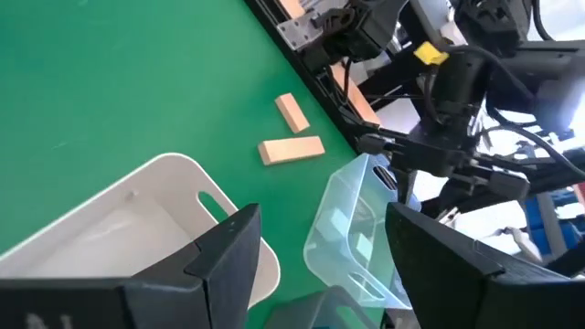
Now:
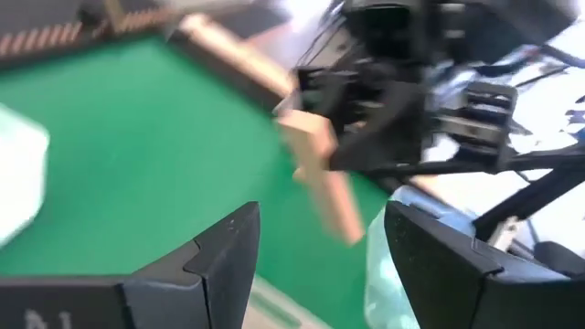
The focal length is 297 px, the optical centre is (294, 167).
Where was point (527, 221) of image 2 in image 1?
[466, 216]
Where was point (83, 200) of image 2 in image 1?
[32, 38]
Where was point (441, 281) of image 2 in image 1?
on the gripper
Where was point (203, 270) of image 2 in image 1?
on the gripper
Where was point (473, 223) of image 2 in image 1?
[420, 204]
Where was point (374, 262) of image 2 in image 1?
[325, 207]
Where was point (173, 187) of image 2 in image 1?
[145, 65]
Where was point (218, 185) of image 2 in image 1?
[195, 81]
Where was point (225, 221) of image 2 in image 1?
on the gripper
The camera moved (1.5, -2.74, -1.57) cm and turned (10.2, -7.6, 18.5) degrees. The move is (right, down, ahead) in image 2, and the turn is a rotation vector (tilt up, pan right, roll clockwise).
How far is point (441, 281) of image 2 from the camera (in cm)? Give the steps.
Match in image 1: it moves with the camera, so can't triangulate
Depth ≈ 7.3 cm
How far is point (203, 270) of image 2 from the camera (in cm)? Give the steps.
Match in image 1: it moves with the camera, so can't triangulate
Depth ≈ 6.0 cm
